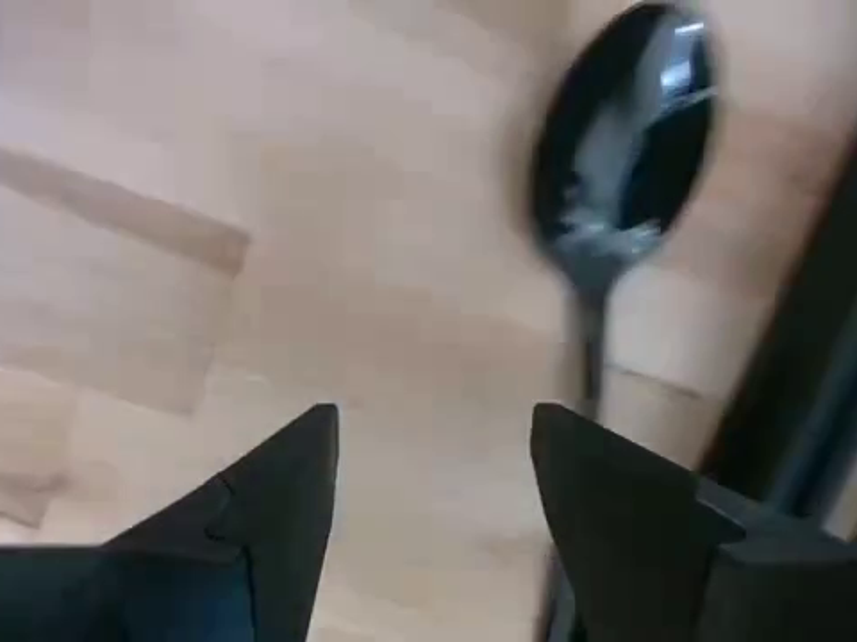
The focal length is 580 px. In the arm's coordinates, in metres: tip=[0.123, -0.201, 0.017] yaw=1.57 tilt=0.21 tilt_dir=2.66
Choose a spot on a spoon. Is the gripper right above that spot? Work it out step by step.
Spoon: at (616, 125)
Going straight down, the gripper lands at: (410, 383)
Error right in the image ≈ 0.040 m
Error up in the image ≈ 0.057 m
Image right, in the arm's axes = (cos(yaw), sin(yaw)) = (cos(1.57), sin(1.57)) = (0.001, 1.000)
Image up, in the arm's axes = (-sin(yaw), cos(yaw)) = (-1.000, 0.001)
Move = error right × image right + error up × image up = 0.040 × (0.001, 1.000) + 0.057 × (-1.000, 0.001) = (-0.057, 0.040) m
Goal = tip + move = (0.123, -0.201) + (-0.057, 0.040) = (0.066, -0.161) m
Distance to move = √((-0.057)² + 0.040²) = 0.070 m
Lined up (within 0.02 m)? 0.070 ≥ 0.02, so no
